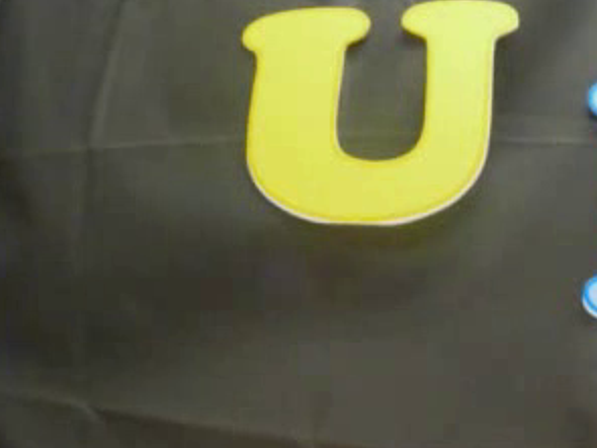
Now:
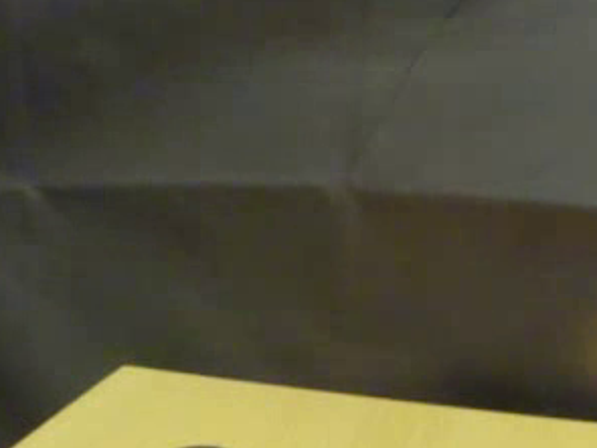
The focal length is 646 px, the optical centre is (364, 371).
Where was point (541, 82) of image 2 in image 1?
[452, 365]
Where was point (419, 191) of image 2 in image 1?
[364, 444]
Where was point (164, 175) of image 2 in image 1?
[188, 416]
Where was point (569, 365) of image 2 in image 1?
out of view
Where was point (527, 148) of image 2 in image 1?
[440, 415]
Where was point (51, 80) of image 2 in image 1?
[105, 327]
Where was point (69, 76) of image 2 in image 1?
[119, 327]
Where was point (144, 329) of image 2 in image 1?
out of view
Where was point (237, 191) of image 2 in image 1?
[239, 434]
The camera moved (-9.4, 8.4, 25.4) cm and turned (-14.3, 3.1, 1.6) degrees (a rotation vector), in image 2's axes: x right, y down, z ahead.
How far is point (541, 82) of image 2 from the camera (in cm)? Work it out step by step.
In image 1: (452, 365)
Lens distortion: too large to triangulate
Depth ≈ 50.3 cm
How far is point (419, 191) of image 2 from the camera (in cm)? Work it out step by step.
In image 1: (364, 444)
Lens distortion: too large to triangulate
Depth ≈ 55.8 cm
